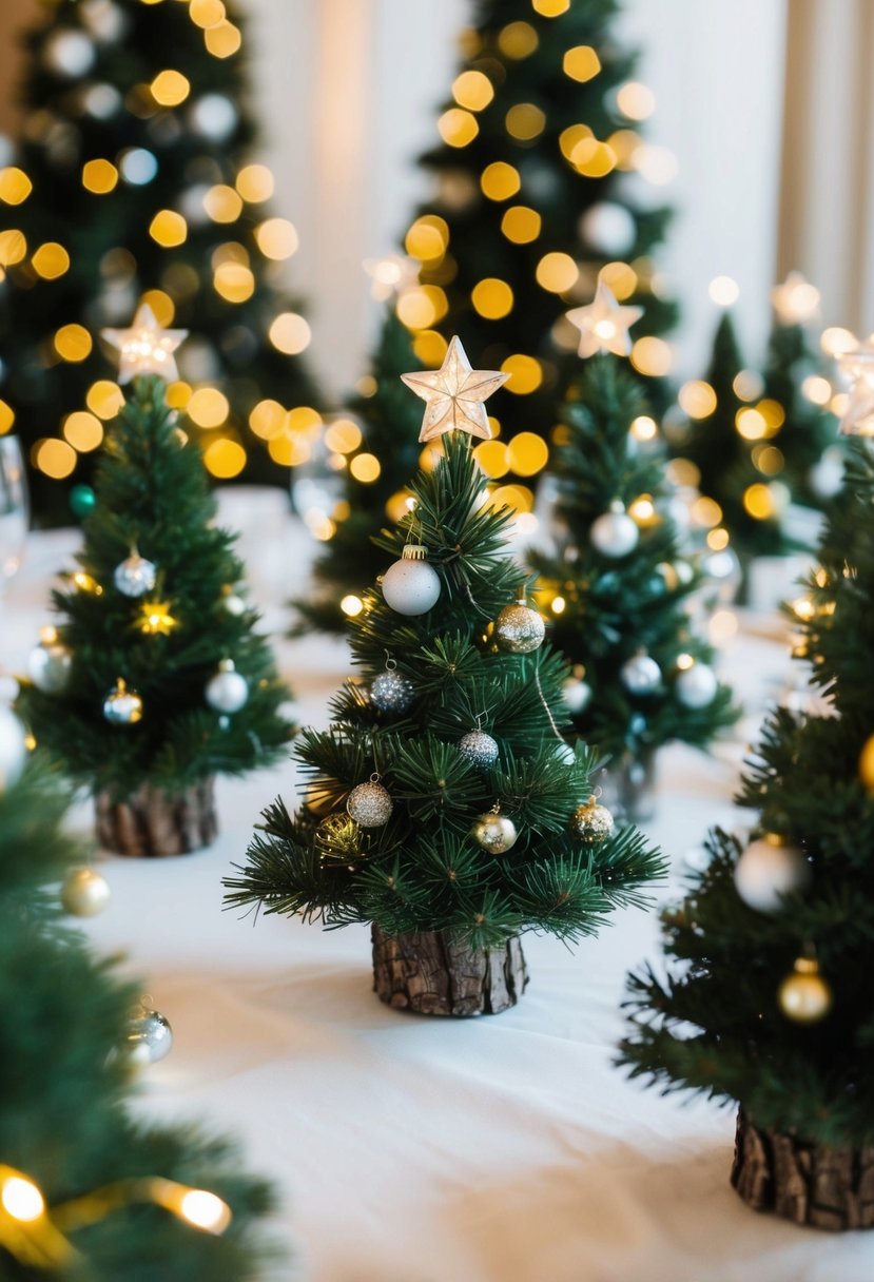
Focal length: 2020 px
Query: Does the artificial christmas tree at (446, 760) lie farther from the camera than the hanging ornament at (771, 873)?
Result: yes
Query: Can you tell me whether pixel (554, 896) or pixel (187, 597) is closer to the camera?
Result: pixel (554, 896)
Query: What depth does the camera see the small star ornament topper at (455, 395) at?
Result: 973 mm
